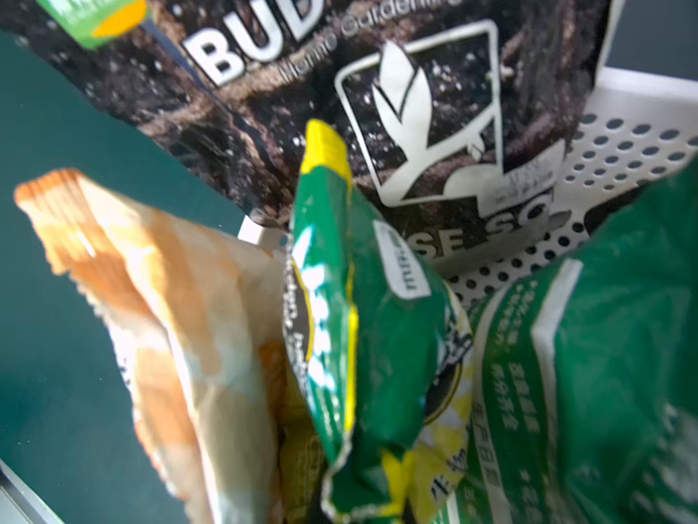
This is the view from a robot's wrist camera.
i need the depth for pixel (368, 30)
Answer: 3.5 inches.
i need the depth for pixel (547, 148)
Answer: 5.3 inches.
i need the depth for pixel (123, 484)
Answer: 10.0 inches.
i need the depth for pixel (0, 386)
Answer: 11.3 inches.
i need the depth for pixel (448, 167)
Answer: 5.1 inches.
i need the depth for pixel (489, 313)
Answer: 4.5 inches.
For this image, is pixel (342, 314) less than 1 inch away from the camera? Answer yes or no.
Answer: No.
